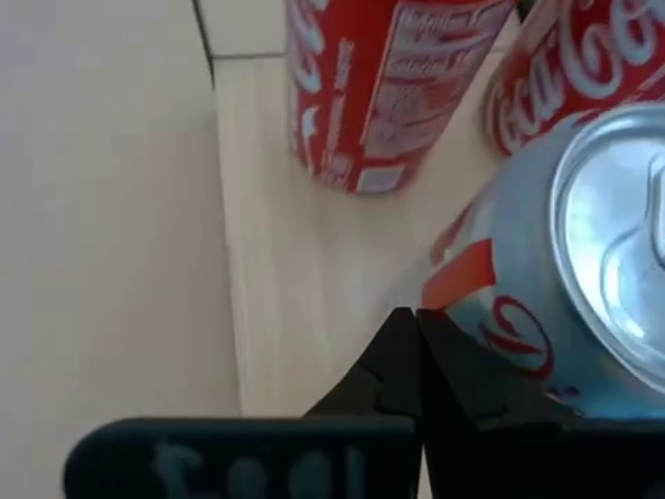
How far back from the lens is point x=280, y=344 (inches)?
I'd estimate 7.2 inches.
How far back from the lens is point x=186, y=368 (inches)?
I'd estimate 8.6 inches.
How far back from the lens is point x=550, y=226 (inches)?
I'd estimate 3.6 inches.
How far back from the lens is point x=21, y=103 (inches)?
I'd estimate 10.0 inches.
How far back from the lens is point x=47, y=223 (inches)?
I'd estimate 9.2 inches.
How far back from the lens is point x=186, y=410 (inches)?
I'd estimate 8.4 inches.
